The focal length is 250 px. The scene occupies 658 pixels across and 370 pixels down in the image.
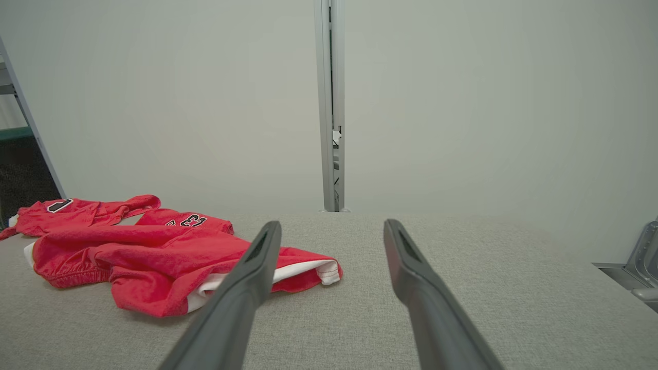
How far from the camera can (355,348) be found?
223 millimetres

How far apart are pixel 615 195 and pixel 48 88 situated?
5.557ft

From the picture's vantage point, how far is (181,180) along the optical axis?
81.6 cm

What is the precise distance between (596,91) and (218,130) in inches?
39.13

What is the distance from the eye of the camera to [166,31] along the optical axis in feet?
2.16

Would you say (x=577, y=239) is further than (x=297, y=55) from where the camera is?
Yes

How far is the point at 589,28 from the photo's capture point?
1.823 feet

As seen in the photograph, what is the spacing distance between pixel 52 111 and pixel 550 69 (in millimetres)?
1429

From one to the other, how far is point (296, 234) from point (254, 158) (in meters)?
0.43

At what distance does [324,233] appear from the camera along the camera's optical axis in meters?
0.41

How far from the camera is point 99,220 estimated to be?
1.624ft

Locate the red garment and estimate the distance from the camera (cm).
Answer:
(154, 262), 26.9 cm

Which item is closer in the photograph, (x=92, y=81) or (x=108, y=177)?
(x=92, y=81)

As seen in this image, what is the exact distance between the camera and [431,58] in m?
0.63

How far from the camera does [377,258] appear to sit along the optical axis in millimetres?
341

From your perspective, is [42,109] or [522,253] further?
[42,109]

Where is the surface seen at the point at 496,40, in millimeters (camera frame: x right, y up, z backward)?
(401, 345, -597)

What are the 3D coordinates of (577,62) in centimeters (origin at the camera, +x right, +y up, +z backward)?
(59.7, 29.4, -58.5)
